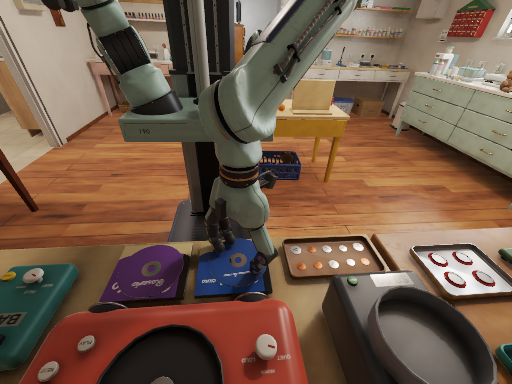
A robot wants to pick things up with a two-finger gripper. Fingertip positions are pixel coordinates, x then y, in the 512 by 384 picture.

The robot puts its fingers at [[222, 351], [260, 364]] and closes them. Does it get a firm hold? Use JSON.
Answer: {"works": false, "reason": "finger_hits_object"}

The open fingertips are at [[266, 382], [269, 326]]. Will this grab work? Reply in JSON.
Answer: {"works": true}

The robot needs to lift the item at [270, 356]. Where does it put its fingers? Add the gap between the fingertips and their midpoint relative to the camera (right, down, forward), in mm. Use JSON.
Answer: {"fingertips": [[246, 345], [284, 357]], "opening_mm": 47, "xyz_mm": [12, 195, 276]}

